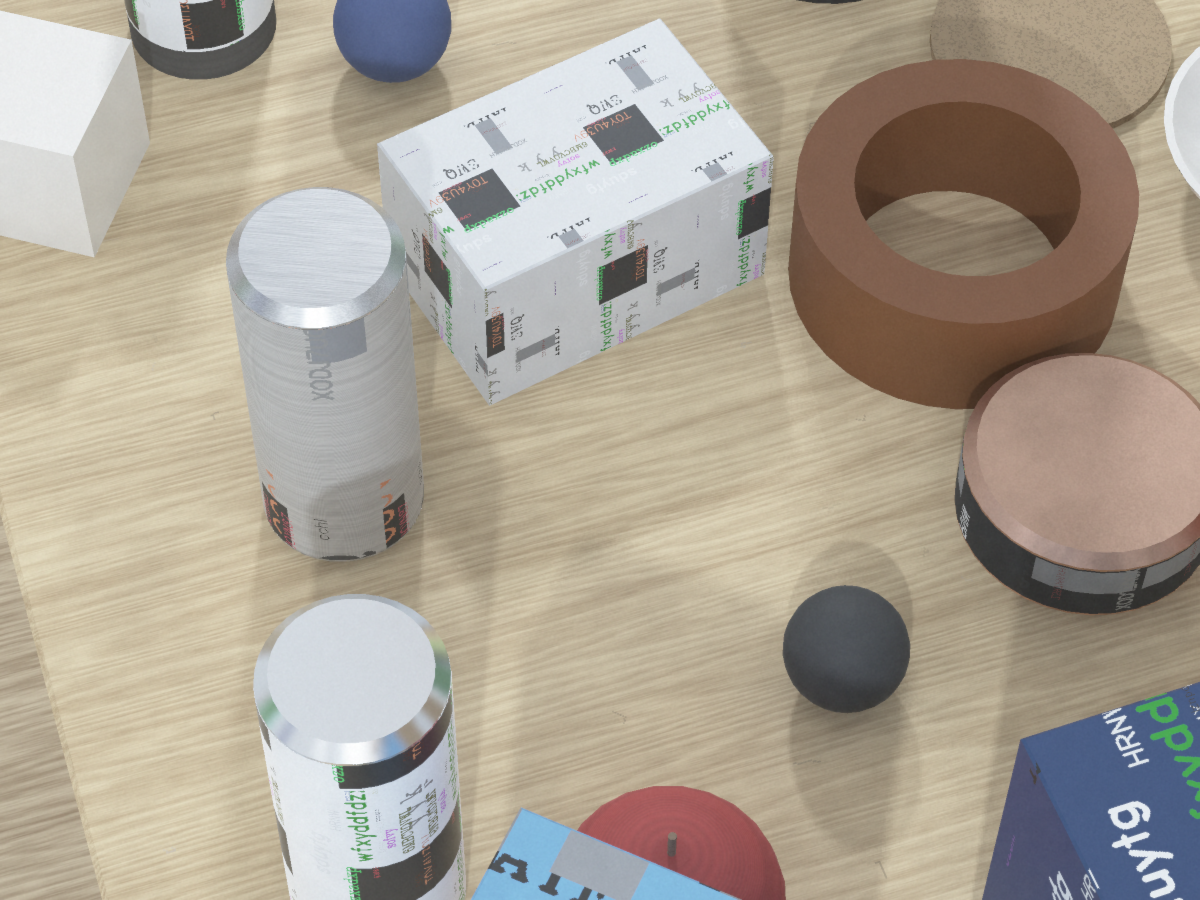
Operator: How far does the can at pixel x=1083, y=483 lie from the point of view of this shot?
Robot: 96.6 centimetres.
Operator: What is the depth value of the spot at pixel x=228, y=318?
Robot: 104.6 centimetres.
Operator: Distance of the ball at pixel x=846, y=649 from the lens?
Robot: 92.8 centimetres.
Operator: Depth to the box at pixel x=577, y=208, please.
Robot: 99.1 centimetres.
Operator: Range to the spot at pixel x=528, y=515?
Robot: 100.0 centimetres.
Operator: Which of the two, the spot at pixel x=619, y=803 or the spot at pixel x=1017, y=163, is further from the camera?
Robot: The spot at pixel x=1017, y=163.
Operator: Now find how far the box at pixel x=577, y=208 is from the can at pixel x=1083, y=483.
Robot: 18.6 centimetres.
